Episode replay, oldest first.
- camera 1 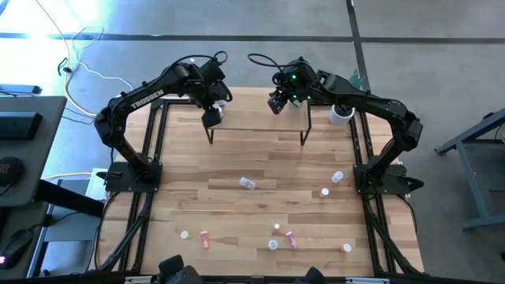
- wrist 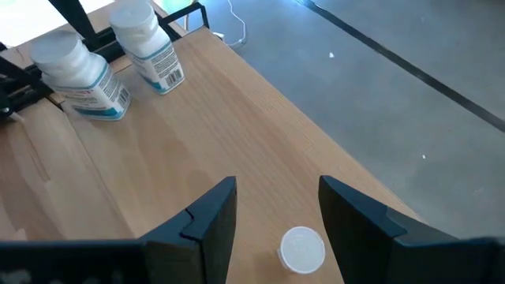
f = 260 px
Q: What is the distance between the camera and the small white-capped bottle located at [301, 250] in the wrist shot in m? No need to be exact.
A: Depth: 0.15 m.
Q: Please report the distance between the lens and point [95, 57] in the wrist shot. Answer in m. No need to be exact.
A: Maybe 0.23 m.
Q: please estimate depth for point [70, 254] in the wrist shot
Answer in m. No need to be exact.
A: About 0.03 m from the camera.
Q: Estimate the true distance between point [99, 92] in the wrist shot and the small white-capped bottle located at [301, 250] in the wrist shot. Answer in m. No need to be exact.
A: About 0.22 m, straight-line.
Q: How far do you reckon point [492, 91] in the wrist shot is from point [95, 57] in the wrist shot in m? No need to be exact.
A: Estimated: 2.03 m.
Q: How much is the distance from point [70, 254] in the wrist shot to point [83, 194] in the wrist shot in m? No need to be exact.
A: About 0.43 m.
